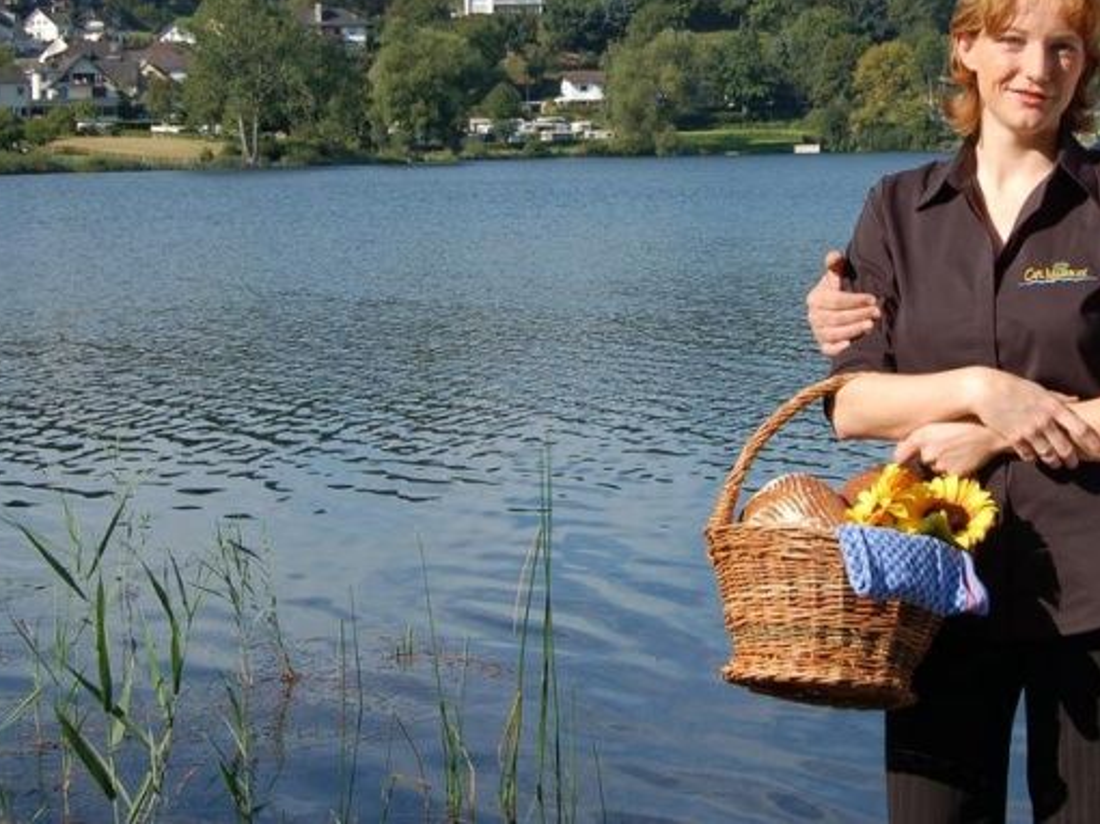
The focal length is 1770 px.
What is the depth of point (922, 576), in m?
3.293
